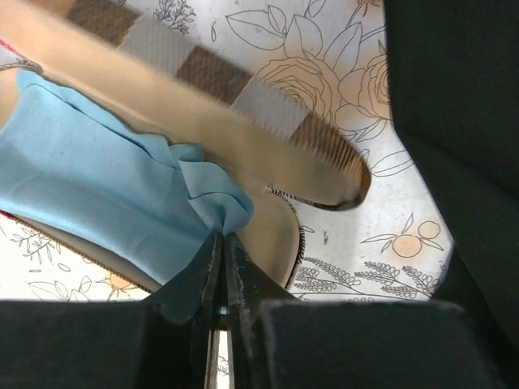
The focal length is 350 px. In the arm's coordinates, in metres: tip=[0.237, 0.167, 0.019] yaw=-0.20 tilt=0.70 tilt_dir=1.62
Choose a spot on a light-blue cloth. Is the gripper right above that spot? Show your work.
Light-blue cloth: at (97, 186)
Where the gripper would land: (230, 231)
Error right in the image ≈ -0.055 m
Error up in the image ≈ 0.023 m
Image right, in the arm's axes = (cos(yaw), sin(yaw)) = (cos(-0.20), sin(-0.20)) = (0.980, -0.199)
Image up, in the arm's axes = (-sin(yaw), cos(yaw)) = (0.199, 0.980)
Move = error right × image right + error up × image up = -0.055 × (0.980, -0.199) + 0.023 × (0.199, 0.980) = (-0.049, 0.033) m
Target = tip + move = (0.237, 0.167) + (-0.049, 0.033) = (0.188, 0.200) m
Distance to move = √((-0.049)² + 0.033²) = 0.059 m
Lined up (within 0.02 m)? 0.059 ≥ 0.02, so no
